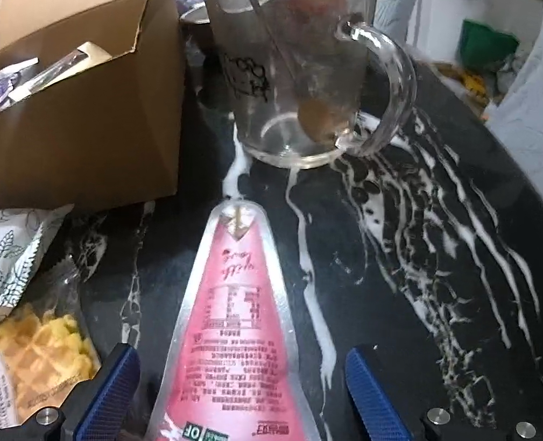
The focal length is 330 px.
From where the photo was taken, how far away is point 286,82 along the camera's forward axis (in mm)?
144

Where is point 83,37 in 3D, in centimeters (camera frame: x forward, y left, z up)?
(28.1, 19.8, 20.9)

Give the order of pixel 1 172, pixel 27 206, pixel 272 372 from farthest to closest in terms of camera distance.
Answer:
pixel 27 206, pixel 1 172, pixel 272 372

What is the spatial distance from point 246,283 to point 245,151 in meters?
0.101

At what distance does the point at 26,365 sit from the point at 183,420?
6.6 centimetres

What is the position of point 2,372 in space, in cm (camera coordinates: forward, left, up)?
(8.7, 10.5, -5.7)

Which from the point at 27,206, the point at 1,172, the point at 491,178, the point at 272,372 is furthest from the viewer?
the point at 491,178

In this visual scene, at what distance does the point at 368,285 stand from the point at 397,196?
0.062m

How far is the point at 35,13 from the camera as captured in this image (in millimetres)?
254

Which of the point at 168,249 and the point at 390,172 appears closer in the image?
the point at 168,249

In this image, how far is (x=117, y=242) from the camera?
164 mm

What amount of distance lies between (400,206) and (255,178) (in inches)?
3.26

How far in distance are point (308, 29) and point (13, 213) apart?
169mm

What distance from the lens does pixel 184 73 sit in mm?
284

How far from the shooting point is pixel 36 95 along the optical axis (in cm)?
11.2

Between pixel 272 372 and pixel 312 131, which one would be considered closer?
pixel 272 372

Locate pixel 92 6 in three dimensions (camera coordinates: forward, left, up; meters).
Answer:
(0.261, 0.181, 0.236)

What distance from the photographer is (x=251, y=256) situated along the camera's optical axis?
14.7 cm

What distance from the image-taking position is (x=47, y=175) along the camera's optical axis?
0.146 metres

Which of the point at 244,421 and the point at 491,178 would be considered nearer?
the point at 244,421

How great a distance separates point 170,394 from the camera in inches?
4.20

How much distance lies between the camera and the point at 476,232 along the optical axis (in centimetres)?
15.9

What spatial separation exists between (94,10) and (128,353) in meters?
0.346
